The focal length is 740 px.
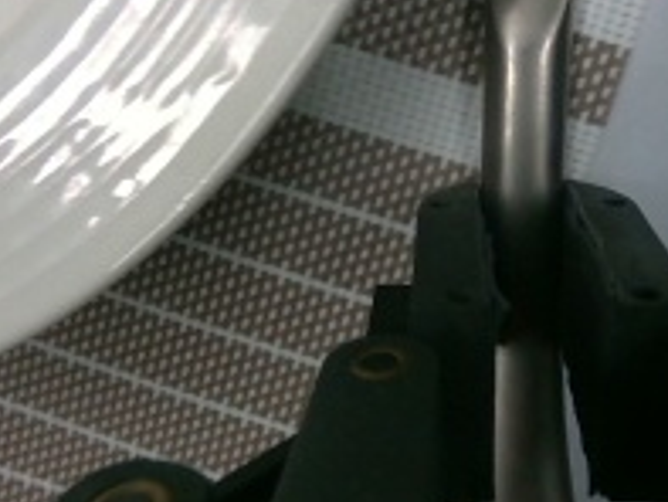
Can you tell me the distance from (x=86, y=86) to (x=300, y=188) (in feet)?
0.121

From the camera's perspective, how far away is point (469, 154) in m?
0.099

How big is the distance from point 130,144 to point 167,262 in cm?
4.3

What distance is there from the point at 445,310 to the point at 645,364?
0.069 feet

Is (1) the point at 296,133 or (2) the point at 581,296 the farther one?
(1) the point at 296,133

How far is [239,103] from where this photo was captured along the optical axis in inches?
2.96

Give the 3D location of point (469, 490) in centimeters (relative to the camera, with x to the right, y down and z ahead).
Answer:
(1.4, 2.5, 7.6)

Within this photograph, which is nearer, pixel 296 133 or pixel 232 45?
pixel 232 45

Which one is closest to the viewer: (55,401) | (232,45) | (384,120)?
(232,45)

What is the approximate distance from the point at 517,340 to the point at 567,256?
1.3 centimetres

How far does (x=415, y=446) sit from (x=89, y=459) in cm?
9.2

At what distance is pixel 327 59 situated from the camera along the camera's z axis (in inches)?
4.15

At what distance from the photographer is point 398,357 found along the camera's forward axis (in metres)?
0.070

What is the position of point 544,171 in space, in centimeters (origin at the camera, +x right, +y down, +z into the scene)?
(2.5, -0.9, 8.5)

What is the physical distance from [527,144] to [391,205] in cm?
3.0

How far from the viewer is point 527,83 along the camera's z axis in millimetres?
85

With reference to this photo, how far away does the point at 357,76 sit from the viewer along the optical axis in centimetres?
10.5

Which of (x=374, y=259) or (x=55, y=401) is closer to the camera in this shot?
(x=374, y=259)

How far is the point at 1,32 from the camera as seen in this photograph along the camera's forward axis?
0.092 m

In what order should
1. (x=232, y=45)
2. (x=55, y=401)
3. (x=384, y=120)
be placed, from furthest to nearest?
(x=55, y=401)
(x=384, y=120)
(x=232, y=45)

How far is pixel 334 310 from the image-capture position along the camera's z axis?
0.117 metres

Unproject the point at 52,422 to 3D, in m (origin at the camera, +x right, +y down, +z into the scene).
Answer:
(-0.046, 0.028, 0.136)

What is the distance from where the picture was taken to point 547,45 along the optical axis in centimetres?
8.4
